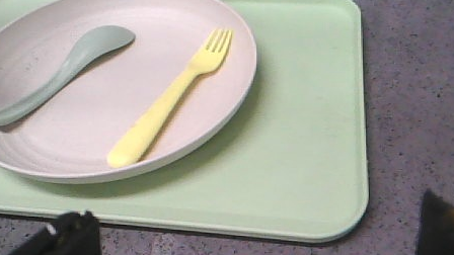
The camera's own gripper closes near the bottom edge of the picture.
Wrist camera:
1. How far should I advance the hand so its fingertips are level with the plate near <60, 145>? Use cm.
23
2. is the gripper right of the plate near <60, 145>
Yep.
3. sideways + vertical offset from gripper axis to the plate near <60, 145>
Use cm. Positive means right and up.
(-14, -8)
